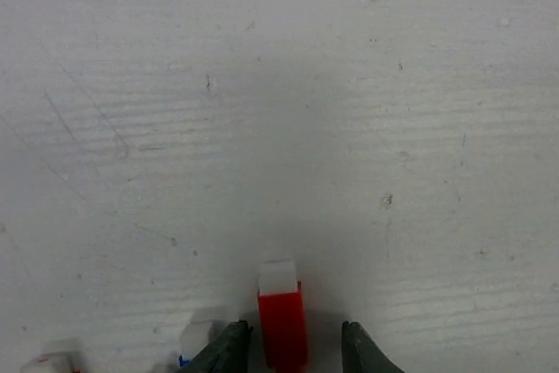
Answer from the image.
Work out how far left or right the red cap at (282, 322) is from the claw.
0.005 metres to the left

